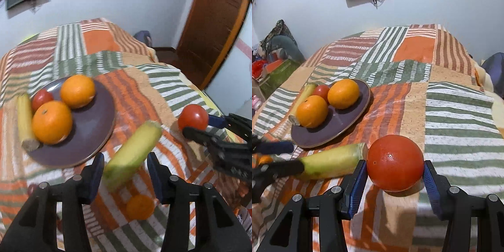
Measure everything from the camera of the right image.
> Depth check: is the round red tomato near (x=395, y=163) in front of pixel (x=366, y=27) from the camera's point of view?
yes
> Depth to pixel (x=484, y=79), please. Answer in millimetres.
About 293 millimetres.
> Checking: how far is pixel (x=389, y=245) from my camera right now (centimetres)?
It's roughly 9.6 centimetres from the lens.
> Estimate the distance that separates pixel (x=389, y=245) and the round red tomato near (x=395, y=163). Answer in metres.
About 0.091 metres.
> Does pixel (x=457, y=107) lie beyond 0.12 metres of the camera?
yes
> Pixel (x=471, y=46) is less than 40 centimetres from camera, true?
no
